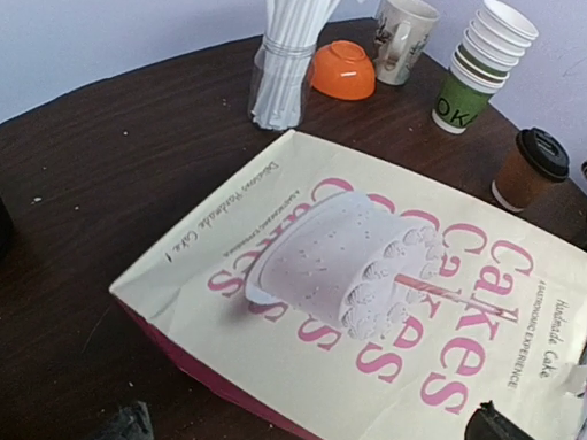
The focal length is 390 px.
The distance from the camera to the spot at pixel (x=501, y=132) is 609 mm.
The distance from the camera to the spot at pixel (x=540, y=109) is 630 mm.
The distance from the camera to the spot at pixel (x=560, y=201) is 537 mm.
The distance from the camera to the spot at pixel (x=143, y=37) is 511 mm.
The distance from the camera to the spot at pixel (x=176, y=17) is 523 mm.
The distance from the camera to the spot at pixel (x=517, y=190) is 460 mm.
